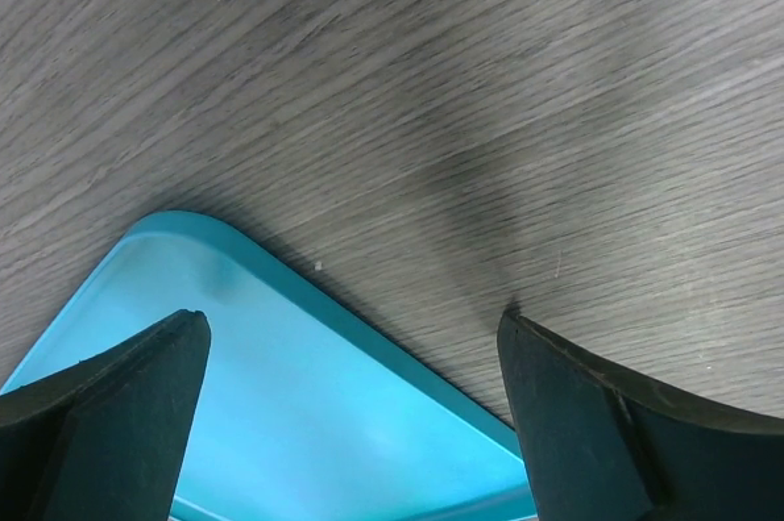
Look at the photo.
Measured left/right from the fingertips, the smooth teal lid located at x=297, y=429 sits 2.3 cm left.
